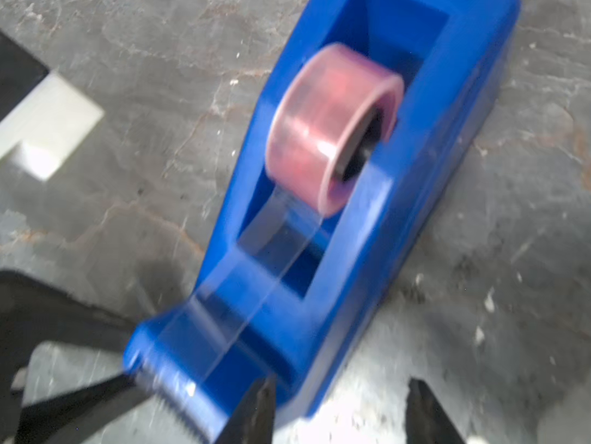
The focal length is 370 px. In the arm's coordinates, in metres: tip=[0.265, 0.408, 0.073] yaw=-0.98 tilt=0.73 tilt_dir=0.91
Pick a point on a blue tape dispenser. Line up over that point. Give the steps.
Blue tape dispenser: at (366, 175)
Going straight down, the gripper lands at: (385, 351)
Gap right in the image ≈ 0.007 m, after correcting for the viewing angle (in raw pixels, the point is left of the landing spot)
Gap up in the image ≈ 0.053 m
Image right, in the arm's axes = (cos(yaw), sin(yaw)) = (cos(-0.98), sin(-0.98)) = (0.557, -0.830)
Image up, in the arm's axes = (-sin(yaw), cos(yaw)) = (0.830, 0.557)
Move = gap right × image right + gap up × image up = 0.007 × (0.557, -0.830) + 0.053 × (0.830, 0.557) = (0.048, 0.024) m
Target = tip + move = (0.265, 0.408) + (0.048, 0.024) = (0.313, 0.432) m
Distance to move = √(0.048² + 0.024²) = 0.054 m
Lined up before the move (within 0.02 m)? 0.054 ≥ 0.02, so no
